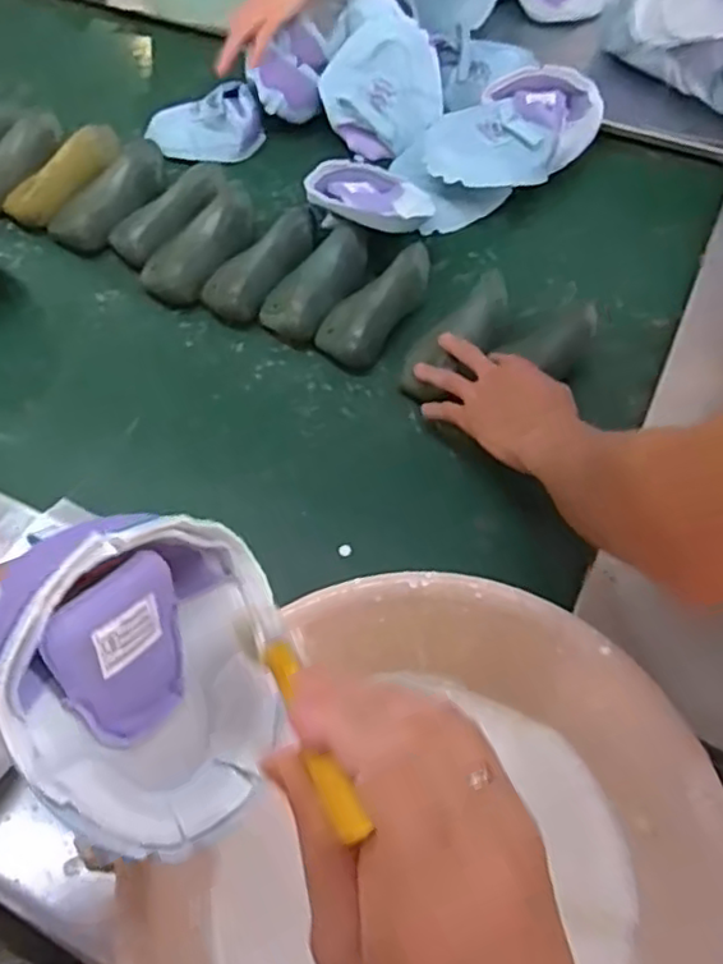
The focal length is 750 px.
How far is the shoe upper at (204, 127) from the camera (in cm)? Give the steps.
Opposite edges: (144, 133), (265, 133)
True size ≈ 15.6 cm
Size in pixels = 265 − 144 = 121 px
Distance = focal length × true size ÷ size in pixels = 750 × 15.6 ÷ 121 = 96.7 cm
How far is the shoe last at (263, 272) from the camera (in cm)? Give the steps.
Opposite edges: (307, 207), (216, 316)
True size ≈ 15.5 cm
Size in pixels = √((307 − 216)² + (316 − 207)²) = 142 px
Distance = focal length × true size ÷ size in pixels = 750 × 15.5 ÷ 142 = 81.9 cm
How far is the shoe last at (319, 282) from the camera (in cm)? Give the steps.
Opposite edges: (366, 233), (274, 334)
True size ≈ 14.7 cm
Size in pixels = √((366 − 274)² + (334 − 233)²) = 137 px
Distance = focal length × true size ÷ size in pixels = 750 × 14.7 ÷ 137 = 80.5 cm
